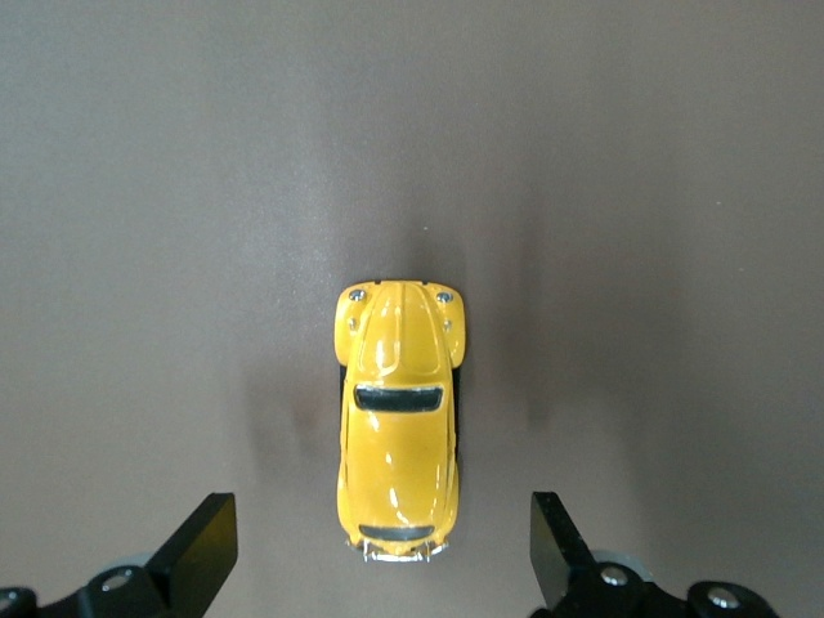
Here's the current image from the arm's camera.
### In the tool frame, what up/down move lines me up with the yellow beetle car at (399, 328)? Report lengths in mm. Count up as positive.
57

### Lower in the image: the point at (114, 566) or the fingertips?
the point at (114, 566)

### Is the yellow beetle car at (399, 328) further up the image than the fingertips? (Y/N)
Y

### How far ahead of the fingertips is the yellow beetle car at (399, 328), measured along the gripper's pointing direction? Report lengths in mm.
12

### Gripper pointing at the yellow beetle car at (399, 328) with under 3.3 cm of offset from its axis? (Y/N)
N

